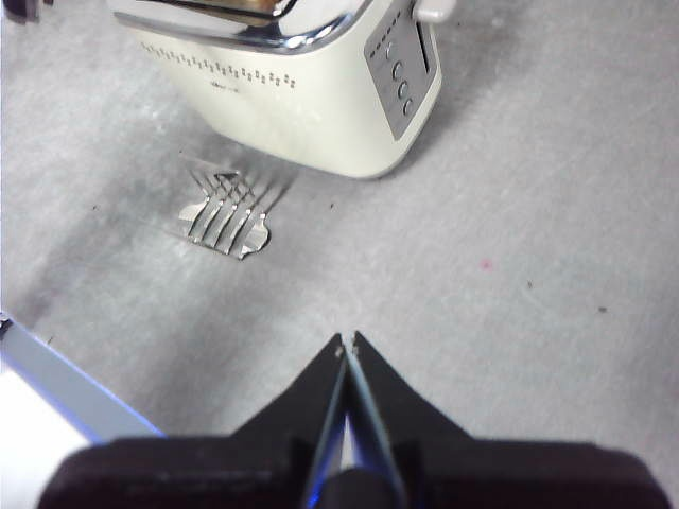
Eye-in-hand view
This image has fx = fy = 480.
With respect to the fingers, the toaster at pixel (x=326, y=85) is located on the left.
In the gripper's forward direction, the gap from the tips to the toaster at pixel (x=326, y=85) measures 9.9 inches.
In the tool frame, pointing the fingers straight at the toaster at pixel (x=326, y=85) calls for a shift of 0.6 inches to the left and 2.4 inches up.
